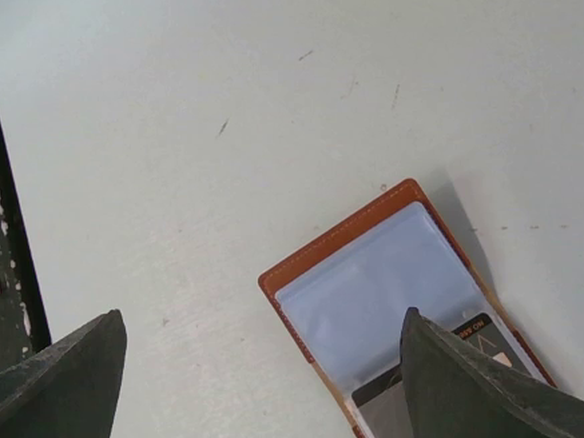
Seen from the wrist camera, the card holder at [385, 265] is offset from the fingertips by 6.7cm right.
